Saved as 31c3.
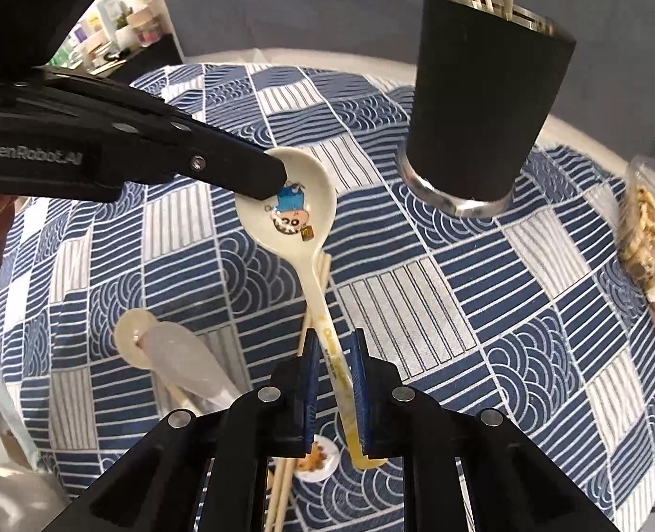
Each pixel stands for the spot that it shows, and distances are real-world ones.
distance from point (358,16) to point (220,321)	426 mm
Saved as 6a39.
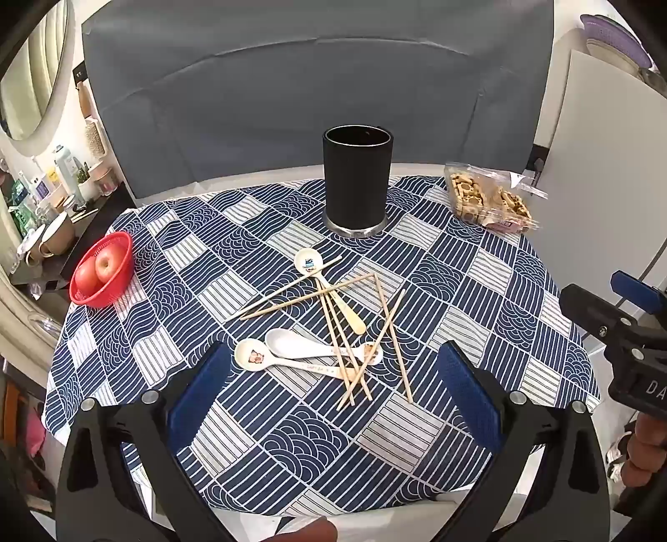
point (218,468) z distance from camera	202 mm
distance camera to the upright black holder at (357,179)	355 mm
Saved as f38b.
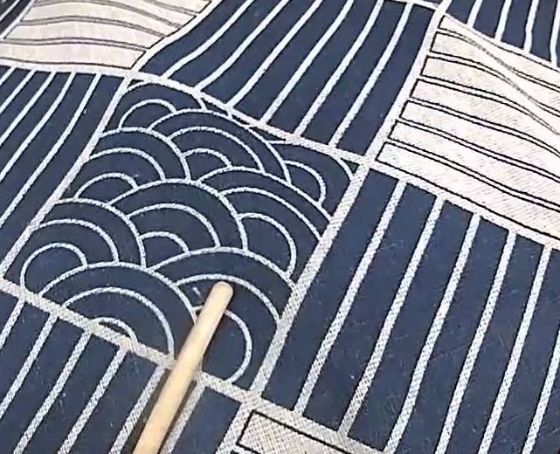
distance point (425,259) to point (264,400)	53 mm
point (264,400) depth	113 mm
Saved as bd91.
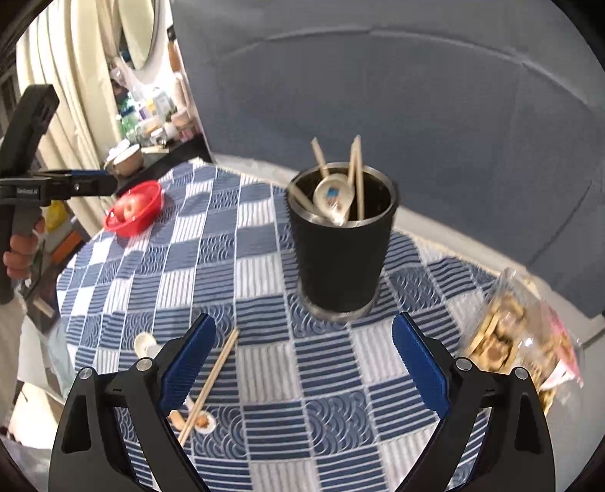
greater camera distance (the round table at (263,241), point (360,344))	the round table at (263,241)
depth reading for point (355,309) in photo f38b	124 mm
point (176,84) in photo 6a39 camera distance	371 mm
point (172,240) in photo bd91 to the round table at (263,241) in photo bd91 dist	200 mm
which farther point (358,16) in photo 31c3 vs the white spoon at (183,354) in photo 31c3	point (358,16) in photo 31c3
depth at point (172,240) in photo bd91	431 mm
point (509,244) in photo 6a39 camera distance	412 mm
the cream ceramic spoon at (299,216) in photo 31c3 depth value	120 mm
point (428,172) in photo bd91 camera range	323 mm
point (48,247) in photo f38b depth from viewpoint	133 mm
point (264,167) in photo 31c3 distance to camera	105 mm
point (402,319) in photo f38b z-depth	122 mm
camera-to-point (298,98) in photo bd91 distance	378 mm
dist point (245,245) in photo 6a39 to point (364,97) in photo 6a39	390 mm
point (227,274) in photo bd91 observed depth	360 mm
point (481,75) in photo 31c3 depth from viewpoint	123 mm
